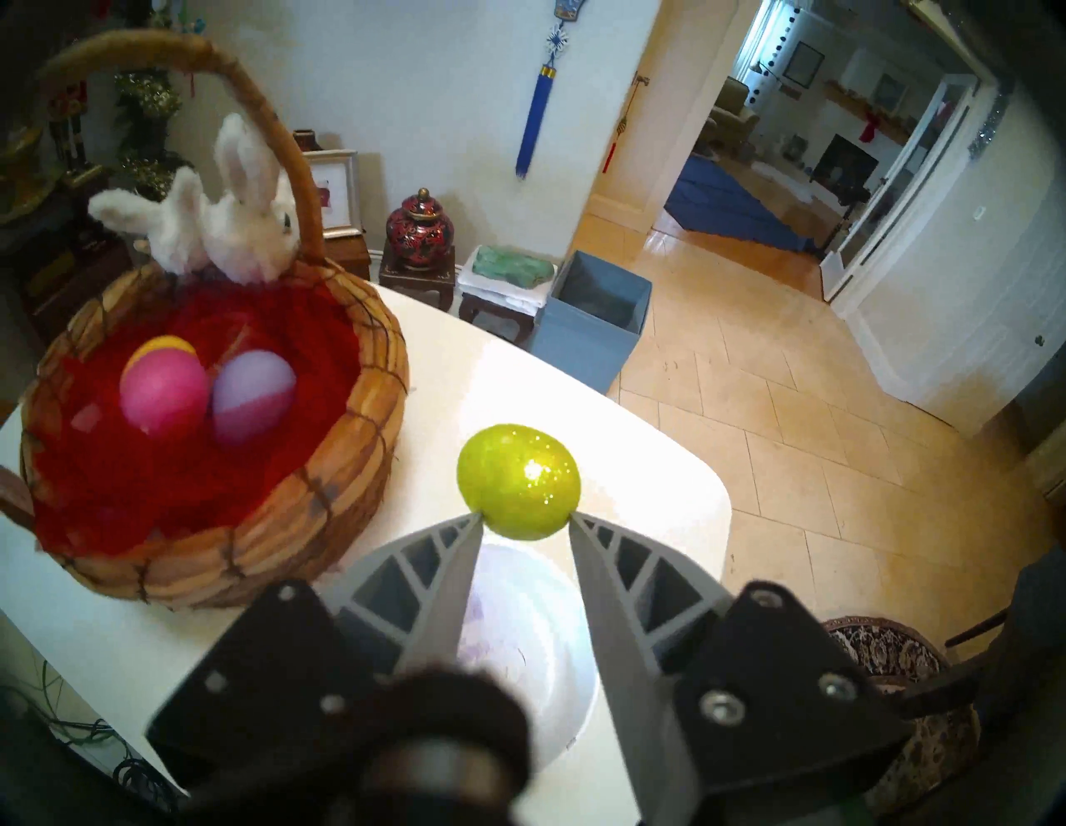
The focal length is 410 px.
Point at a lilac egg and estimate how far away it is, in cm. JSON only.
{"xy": [254, 394], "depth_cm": 18.3}
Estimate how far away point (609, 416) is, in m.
0.413
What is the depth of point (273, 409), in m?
0.190
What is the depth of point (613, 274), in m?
1.567
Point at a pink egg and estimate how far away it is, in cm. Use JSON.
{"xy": [165, 389], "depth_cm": 15.4}
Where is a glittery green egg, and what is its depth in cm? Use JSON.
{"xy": [518, 482], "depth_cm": 11.2}
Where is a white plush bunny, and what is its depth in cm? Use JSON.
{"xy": [230, 220], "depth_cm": 21.3}
